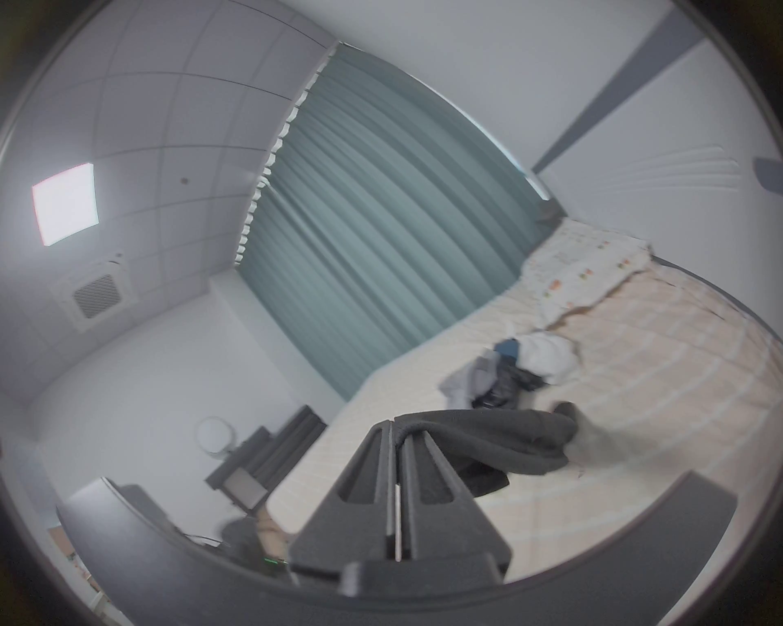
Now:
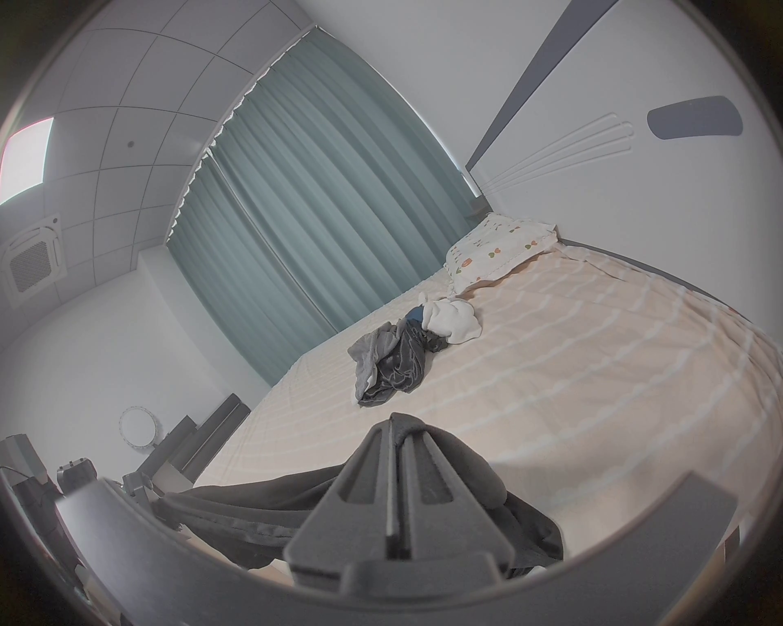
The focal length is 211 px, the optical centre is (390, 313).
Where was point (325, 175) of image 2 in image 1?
[384, 192]
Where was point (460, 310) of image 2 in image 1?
[559, 349]
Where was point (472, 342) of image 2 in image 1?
[574, 385]
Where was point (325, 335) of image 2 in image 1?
[396, 351]
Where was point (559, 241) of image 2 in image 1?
[653, 259]
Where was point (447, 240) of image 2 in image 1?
[517, 246]
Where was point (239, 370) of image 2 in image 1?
[311, 383]
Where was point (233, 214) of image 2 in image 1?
[297, 238]
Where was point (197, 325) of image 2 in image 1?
[270, 342]
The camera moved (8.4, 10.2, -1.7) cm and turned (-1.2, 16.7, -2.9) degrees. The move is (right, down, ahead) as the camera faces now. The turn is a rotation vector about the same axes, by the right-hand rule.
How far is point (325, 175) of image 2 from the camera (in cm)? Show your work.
Same point in image 1: (384, 192)
Lens distortion: too large to triangulate
Depth by eye: about 150.7 cm
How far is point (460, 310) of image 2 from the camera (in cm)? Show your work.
Same point in image 1: (559, 349)
Lens distortion: too large to triangulate
Depth by eye: about 54.4 cm
